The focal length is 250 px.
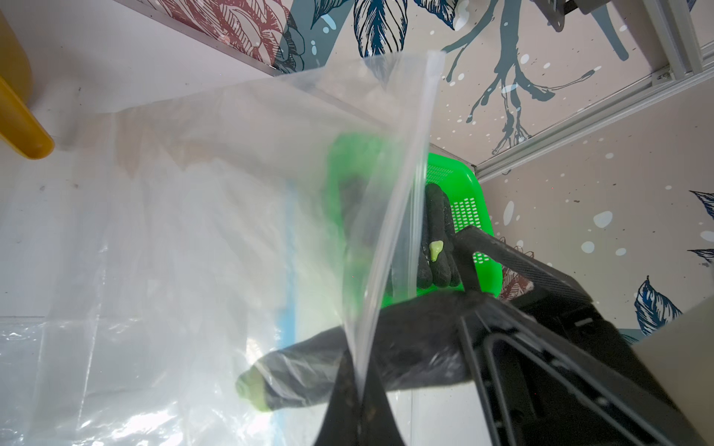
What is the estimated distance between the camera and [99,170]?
0.937ft

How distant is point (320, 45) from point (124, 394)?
1.739 ft

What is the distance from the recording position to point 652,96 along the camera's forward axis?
50.1cm

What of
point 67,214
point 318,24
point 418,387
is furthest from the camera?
point 318,24

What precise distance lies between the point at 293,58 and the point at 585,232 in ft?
2.29

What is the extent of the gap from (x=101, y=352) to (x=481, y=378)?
343 mm

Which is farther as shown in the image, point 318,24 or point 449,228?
point 449,228

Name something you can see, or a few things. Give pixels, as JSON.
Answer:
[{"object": "dark eggplant", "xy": [309, 381]}]

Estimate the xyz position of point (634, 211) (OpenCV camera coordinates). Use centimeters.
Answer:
(54.5, -1.2, 48.8)

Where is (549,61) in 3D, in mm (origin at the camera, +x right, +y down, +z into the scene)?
(376, -284, 485)

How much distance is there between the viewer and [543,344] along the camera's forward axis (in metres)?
0.09

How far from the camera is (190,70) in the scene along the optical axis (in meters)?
0.38

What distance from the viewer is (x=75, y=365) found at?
0.778ft

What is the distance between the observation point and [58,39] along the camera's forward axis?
300 mm

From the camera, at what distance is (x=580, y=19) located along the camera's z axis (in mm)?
416

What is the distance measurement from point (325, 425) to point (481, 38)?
573mm

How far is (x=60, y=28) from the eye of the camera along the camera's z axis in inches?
11.93

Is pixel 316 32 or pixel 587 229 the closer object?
pixel 316 32
